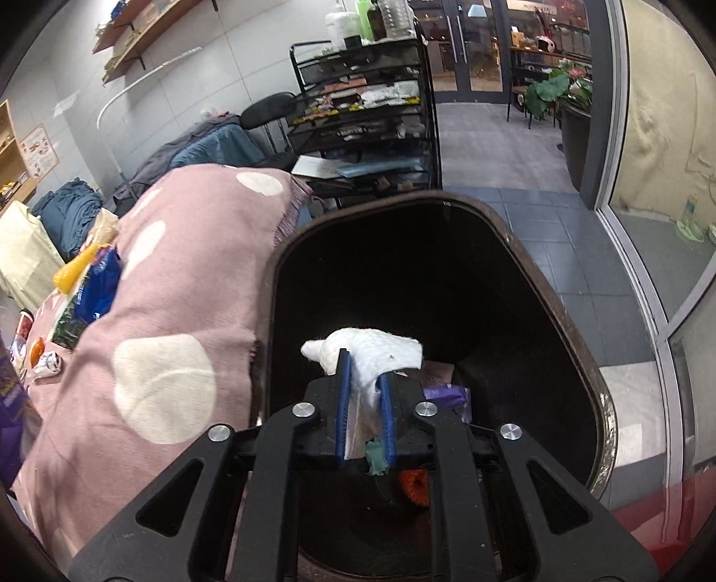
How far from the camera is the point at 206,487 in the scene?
0.043 m

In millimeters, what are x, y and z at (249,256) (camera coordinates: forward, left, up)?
(239, 105, 30)

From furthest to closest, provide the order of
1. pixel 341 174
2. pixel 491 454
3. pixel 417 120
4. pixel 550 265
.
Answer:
pixel 550 265, pixel 341 174, pixel 417 120, pixel 491 454

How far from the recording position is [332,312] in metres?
0.319

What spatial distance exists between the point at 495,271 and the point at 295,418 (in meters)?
0.207

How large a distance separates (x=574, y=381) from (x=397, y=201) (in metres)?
0.219

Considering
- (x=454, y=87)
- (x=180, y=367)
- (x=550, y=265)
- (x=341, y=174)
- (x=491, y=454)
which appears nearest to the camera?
(x=491, y=454)

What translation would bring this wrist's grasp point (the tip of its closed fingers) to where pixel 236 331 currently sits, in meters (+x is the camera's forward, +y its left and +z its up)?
(0.032, 0.082, 0.009)

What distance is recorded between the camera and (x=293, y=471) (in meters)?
0.054

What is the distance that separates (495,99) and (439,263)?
416.3 centimetres

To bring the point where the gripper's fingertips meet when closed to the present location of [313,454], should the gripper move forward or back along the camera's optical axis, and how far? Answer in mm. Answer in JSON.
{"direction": "back", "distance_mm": 64}

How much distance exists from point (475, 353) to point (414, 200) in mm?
217

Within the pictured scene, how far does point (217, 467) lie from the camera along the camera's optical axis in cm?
5.1

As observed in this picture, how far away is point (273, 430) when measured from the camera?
0.224 feet

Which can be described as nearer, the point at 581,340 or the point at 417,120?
the point at 581,340

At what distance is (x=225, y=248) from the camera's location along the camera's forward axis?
0.220 m

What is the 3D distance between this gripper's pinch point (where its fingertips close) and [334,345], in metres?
0.020

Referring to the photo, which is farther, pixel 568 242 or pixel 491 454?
pixel 568 242

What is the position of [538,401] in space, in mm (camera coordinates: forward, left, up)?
(173, -139, -89)

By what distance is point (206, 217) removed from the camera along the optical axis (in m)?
0.232

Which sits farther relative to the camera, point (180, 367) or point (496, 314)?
point (496, 314)

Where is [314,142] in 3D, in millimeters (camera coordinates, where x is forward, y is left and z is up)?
(589, 118, 353)

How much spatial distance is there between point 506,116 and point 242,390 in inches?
145.29

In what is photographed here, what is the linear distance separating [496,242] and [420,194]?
92mm

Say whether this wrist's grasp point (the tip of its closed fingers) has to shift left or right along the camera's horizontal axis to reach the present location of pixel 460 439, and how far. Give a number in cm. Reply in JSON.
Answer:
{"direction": "right", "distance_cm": 2.4}

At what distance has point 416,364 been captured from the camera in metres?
0.125

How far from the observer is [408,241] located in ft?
0.938
